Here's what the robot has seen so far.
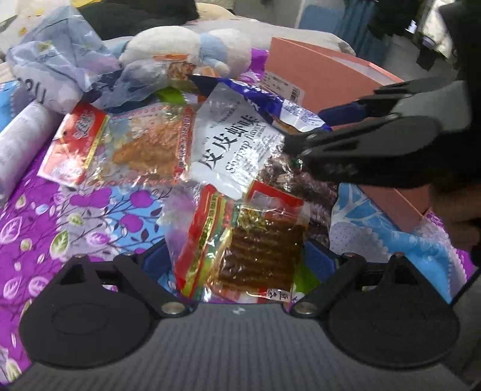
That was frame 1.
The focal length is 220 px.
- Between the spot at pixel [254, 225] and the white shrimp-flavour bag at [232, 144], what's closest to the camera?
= spot at pixel [254, 225]
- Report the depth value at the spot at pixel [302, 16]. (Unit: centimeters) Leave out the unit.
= 152.5
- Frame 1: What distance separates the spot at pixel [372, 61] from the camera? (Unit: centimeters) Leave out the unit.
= 183.9
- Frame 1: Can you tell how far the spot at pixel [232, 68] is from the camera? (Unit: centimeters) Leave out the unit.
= 35.2
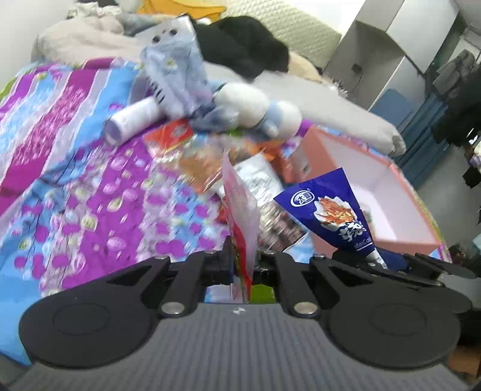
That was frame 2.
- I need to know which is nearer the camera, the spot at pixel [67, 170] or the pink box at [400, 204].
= spot at pixel [67, 170]
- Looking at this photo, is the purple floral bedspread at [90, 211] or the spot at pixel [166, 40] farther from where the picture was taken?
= spot at pixel [166, 40]
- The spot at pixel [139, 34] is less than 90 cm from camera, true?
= Yes
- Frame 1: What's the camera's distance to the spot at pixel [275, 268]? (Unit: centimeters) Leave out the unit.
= 14.5
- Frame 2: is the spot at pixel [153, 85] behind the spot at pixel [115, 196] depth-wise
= Yes
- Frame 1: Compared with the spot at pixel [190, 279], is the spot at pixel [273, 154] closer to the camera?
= No
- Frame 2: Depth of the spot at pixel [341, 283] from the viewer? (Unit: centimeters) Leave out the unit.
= 7.1
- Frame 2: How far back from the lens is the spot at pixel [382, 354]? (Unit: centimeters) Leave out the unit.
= 3.4
